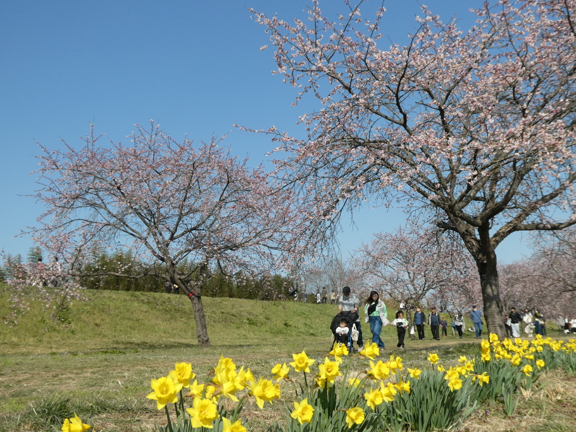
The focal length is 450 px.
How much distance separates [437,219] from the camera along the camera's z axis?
12381 millimetres

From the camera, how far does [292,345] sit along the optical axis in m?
16.3

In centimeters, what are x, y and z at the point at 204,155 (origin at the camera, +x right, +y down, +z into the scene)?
(-299, -215, 1612)

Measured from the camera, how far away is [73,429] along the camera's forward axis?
5.95 feet

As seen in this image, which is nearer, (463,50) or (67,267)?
(463,50)

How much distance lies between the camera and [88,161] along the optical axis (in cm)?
1506

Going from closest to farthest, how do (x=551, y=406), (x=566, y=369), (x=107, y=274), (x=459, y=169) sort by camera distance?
(x=551, y=406), (x=566, y=369), (x=459, y=169), (x=107, y=274)

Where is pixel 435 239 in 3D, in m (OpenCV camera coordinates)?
(4.59, 0.73, 14.01)

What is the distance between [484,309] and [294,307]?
2076 centimetres

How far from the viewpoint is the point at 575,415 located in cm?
430

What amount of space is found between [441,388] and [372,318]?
28.2ft

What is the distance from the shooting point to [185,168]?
1565cm

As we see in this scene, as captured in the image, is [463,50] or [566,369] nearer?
[566,369]

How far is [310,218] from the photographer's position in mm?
10166

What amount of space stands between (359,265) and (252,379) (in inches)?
1305

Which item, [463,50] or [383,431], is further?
[463,50]

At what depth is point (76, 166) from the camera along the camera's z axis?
1491cm

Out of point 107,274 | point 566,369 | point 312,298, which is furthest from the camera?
point 312,298

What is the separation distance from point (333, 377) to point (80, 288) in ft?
47.5

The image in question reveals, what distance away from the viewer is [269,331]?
85.4 ft

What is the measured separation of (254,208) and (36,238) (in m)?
7.33

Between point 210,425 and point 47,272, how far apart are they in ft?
49.1

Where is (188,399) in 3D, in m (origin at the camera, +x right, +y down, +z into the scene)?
(-1.00, 1.85, 4.47)
